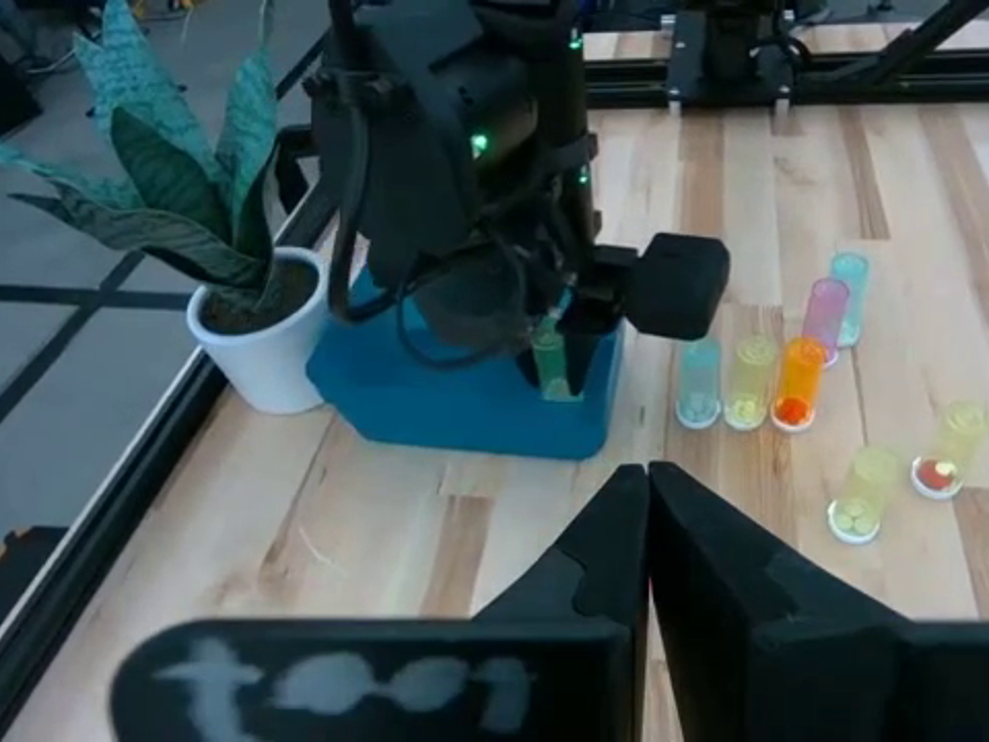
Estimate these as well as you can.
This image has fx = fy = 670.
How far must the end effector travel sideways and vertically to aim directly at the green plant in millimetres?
left 235, then up 30
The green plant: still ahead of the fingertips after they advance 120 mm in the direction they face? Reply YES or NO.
YES
